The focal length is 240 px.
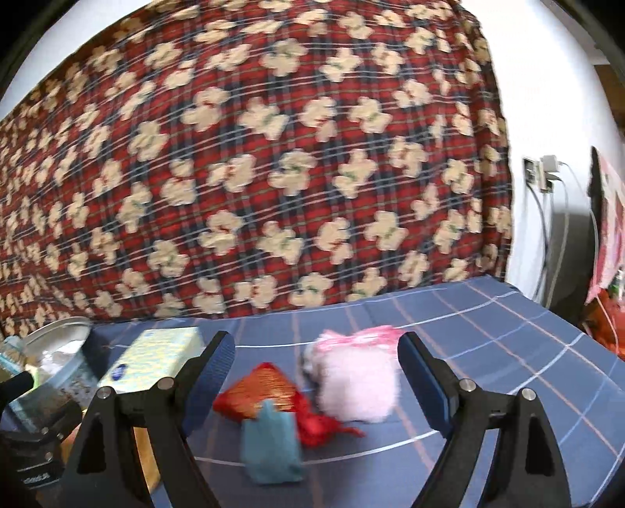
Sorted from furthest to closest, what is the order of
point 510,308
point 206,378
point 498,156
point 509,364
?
1. point 498,156
2. point 510,308
3. point 509,364
4. point 206,378

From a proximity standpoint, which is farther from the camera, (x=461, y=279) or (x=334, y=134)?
(x=461, y=279)

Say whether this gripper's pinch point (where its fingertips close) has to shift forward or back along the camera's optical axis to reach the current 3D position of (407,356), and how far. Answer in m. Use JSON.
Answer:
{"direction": "back", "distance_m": 0.030}

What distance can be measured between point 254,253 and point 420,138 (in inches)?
14.13

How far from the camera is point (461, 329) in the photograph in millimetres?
302

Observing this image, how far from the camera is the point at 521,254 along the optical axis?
1.591ft

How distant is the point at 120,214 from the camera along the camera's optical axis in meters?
0.307

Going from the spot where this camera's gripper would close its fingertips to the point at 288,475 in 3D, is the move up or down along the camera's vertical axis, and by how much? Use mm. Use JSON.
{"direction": "down", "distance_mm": 111}

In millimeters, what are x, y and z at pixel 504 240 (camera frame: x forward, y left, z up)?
(417, -429, 65)

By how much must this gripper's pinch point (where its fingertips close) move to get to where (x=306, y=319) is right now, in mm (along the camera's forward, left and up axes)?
(261, 15, -46)

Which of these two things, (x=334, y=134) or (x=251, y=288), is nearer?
(x=334, y=134)

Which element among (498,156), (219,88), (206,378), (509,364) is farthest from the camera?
(498,156)

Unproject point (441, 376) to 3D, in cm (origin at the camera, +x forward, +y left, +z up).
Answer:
(7.4, -4.7, -4.0)

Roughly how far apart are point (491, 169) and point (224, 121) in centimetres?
51.9

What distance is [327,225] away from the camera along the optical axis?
1.306 feet

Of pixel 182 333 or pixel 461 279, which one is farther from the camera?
pixel 461 279

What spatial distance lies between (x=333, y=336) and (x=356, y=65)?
0.444 m

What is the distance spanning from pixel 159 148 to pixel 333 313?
404mm

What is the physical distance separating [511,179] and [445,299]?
0.329 m

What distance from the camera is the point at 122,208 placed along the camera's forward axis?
0.304m

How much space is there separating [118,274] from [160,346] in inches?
9.26

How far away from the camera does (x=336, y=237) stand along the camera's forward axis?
16.01 inches

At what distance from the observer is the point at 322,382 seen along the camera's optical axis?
196 millimetres

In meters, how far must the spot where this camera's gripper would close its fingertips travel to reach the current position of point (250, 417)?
0.118

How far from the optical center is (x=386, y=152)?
1.211ft

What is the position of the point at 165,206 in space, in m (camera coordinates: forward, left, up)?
(0.325, 0.243, 0.102)

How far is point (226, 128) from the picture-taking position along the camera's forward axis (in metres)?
0.308
